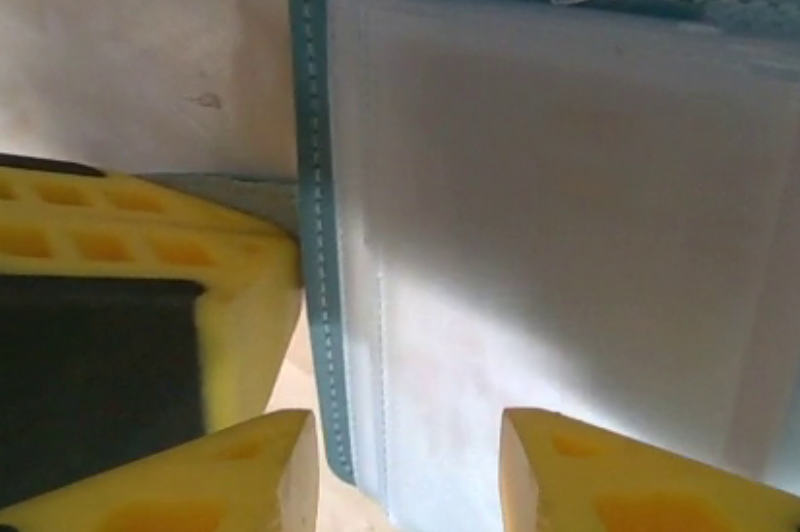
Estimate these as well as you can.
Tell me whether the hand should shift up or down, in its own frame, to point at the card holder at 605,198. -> Up
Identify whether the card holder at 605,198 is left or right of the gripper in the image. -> Right
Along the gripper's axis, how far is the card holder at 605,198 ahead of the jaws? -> Roughly 1.2 centimetres
